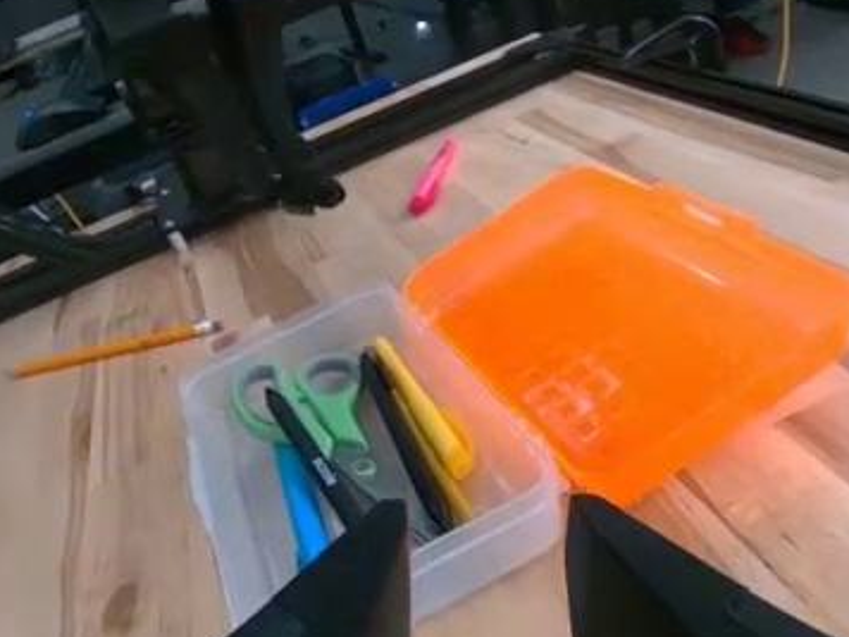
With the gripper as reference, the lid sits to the right.
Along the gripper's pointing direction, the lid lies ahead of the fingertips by 27.5cm.
